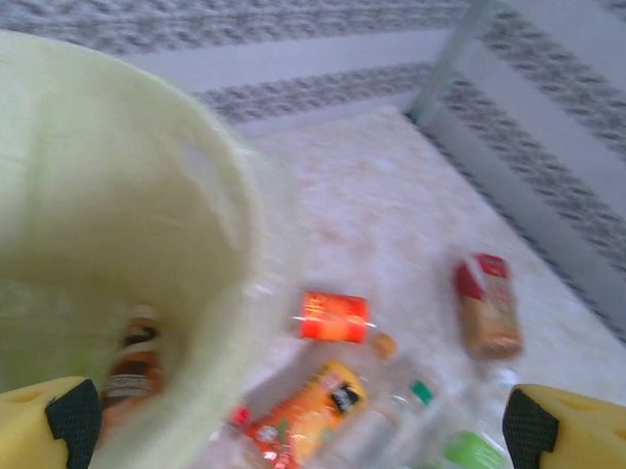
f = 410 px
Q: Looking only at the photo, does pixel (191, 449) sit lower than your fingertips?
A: yes
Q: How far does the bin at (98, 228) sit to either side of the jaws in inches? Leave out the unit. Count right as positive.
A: -7.0
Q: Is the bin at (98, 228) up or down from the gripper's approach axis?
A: down
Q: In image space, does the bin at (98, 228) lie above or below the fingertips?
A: above
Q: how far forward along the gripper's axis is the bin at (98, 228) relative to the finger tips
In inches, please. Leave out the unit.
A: 10.1
